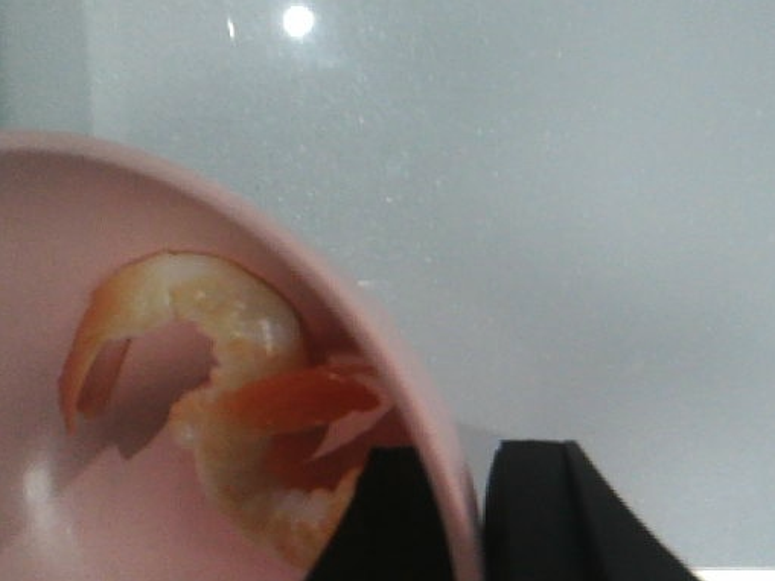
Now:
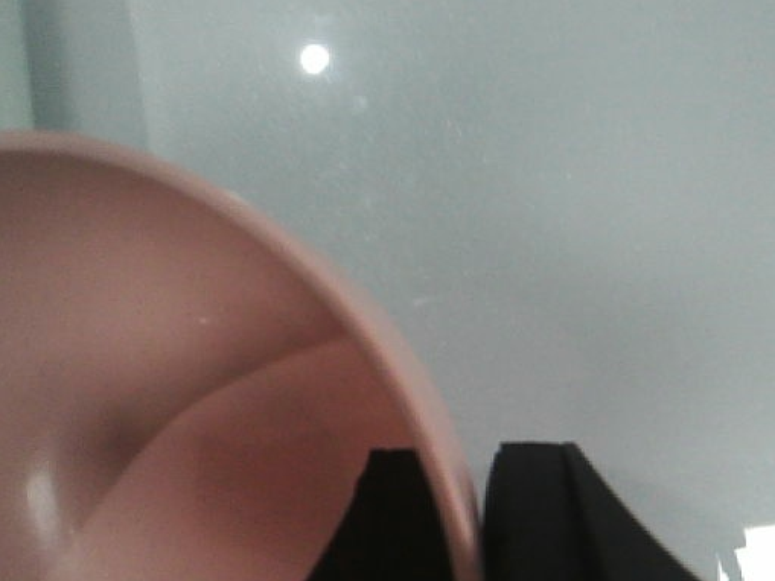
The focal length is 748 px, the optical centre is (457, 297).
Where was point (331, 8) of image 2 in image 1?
[331, 41]
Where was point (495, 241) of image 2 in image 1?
[504, 365]
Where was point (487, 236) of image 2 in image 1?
[495, 358]
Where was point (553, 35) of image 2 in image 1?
[603, 119]
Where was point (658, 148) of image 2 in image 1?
[717, 279]
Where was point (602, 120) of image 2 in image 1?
[651, 234]
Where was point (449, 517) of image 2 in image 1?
on the gripper
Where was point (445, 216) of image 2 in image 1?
[445, 325]
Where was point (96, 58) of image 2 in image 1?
[26, 57]
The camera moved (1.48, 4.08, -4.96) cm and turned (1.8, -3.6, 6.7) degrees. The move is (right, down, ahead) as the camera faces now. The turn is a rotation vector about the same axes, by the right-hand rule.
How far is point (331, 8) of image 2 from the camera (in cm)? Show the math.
In image 1: (331, 41)
Lens distortion: small
Corrected for the turn = (331, 41) rotated by (-1.8, 3.6, -6.7) degrees = (353, 83)
Shift in y = 83 - 8 = 75 px
Pixels from centre = 83 - 297 = -214 px
Depth = (focal length × move down - pixels from centre × move ahead) / shift = (748 × 4.08 - (-214) × (-4.96)) / 75 = (3051.84 - 1061.44) / 75 = 1990.4 / 75 = 26.5 cm
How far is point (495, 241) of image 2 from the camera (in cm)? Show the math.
In image 1: (504, 365)
Lens distortion: small
Corrected for the turn = (504, 365) rotated by (-1.8, 3.6, -6.7) degrees = (561, 380)
Shift in y = 380 - 241 = 139 px
Pixels from centre = 380 - 297 = 83 px
Depth = (focal length × move down - pixels from centre × move ahead) / shift = (748 × 4.08 - 83 × (-4.96)) / 139 = (3051.84 - (-411.68)) / 139 = 3463.52 / 139 = 24.9 cm
